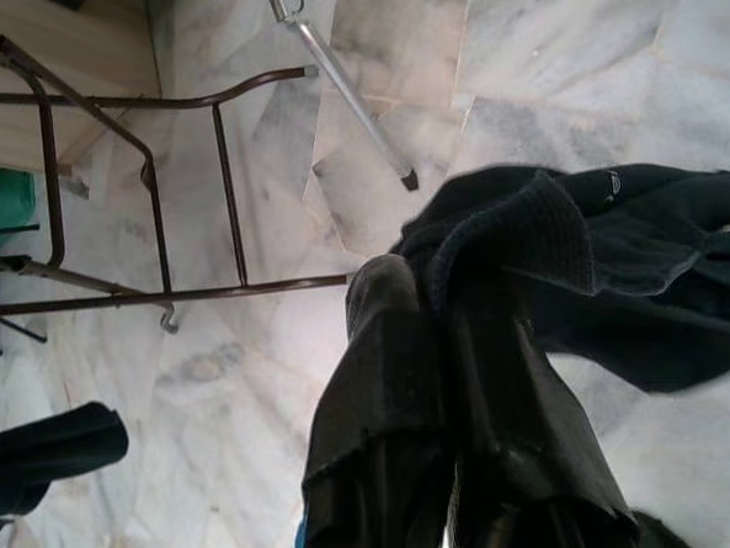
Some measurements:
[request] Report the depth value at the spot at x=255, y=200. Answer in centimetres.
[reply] about 110.6 cm
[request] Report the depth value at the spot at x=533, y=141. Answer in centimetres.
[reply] about 78.8 cm
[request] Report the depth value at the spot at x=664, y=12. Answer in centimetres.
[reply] about 69.0 cm
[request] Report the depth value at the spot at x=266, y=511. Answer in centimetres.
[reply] about 108.5 cm
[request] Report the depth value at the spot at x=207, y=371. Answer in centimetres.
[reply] about 118.3 cm
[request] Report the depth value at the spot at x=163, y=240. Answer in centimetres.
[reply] about 109.0 cm
